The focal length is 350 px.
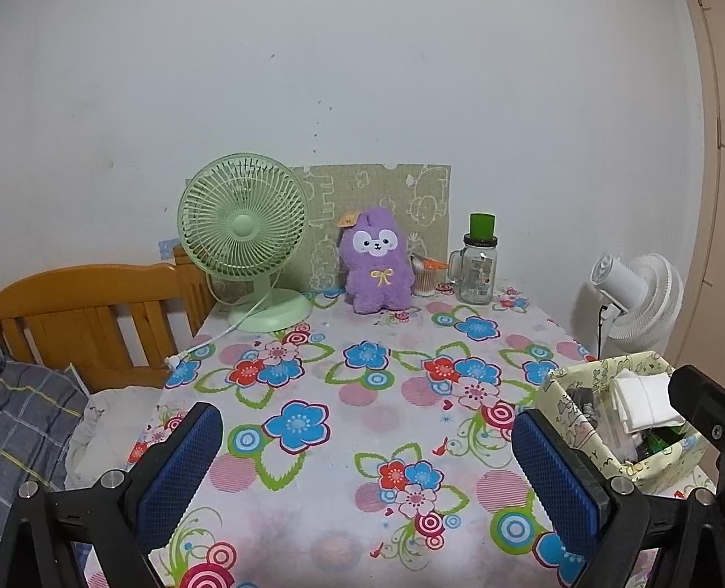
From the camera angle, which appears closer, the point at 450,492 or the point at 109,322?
the point at 450,492

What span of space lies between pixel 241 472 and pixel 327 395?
0.167 metres

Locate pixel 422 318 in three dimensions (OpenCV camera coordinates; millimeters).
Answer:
(115, 48, 670)

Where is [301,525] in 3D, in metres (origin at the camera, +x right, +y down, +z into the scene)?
(-0.059, 0.221, 0.277)

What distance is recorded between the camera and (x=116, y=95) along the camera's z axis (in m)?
0.568

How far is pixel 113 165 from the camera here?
63.4 centimetres

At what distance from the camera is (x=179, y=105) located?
615 millimetres

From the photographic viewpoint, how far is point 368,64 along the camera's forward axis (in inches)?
25.09

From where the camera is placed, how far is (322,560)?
24.1cm

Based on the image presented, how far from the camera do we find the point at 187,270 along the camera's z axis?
2.343 ft

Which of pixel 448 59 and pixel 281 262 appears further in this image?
pixel 448 59

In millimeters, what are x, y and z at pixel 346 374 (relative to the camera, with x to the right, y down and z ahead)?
(-24, 120, 511)

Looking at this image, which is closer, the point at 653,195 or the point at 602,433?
the point at 602,433

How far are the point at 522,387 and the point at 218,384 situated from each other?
450mm

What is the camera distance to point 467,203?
2.573 feet

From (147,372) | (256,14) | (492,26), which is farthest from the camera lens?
(147,372)

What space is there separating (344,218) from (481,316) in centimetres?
35.3

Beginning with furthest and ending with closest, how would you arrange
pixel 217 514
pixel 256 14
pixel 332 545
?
pixel 256 14 > pixel 217 514 > pixel 332 545

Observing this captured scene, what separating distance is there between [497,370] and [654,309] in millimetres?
562

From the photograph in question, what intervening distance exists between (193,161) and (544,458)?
2.632 ft

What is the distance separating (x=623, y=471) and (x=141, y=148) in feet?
3.171

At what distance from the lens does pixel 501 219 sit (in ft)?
2.643

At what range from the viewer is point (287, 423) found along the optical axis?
0.413 meters
